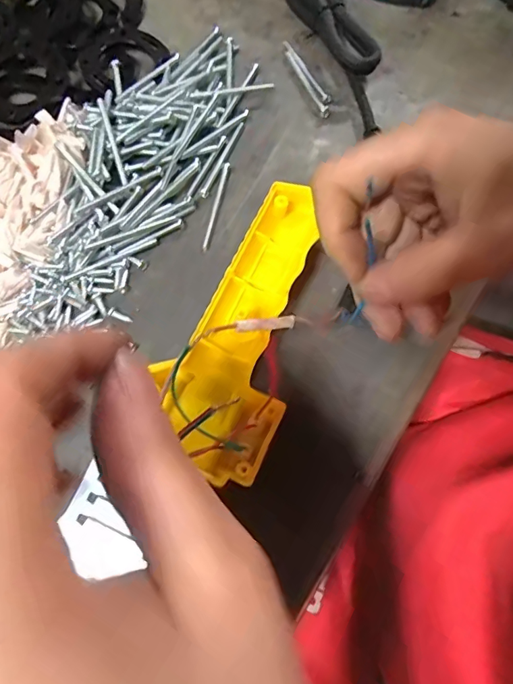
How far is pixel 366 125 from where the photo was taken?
0.28m

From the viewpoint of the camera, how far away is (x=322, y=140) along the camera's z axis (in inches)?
11.20

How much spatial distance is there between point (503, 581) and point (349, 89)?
321 millimetres

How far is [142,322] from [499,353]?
0.33 meters

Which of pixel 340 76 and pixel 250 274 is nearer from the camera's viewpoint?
pixel 250 274

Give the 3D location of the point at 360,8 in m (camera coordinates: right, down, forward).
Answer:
(0.073, -0.234, 0.316)

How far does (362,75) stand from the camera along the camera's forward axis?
0.29 metres

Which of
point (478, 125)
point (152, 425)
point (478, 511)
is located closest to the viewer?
point (152, 425)

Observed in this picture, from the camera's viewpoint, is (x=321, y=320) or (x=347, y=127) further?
(x=347, y=127)

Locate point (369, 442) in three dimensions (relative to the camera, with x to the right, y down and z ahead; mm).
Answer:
(59, 52, 235)

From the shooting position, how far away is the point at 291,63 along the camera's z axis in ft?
0.98

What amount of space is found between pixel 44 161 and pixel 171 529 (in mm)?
246

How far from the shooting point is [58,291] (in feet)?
0.82

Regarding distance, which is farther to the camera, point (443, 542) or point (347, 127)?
point (443, 542)

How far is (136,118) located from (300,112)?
10.4 centimetres

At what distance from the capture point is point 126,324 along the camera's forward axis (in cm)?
25.0

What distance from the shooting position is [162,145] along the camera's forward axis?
0.903 feet

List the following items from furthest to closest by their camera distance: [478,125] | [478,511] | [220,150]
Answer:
1. [478,511]
2. [220,150]
3. [478,125]

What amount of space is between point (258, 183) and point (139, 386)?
204 millimetres

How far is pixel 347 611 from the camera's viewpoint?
1.153 ft

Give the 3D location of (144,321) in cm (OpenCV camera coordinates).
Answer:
(-6.3, -1.1, 25.1)

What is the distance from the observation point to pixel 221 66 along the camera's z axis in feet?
0.97

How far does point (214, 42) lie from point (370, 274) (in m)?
0.22
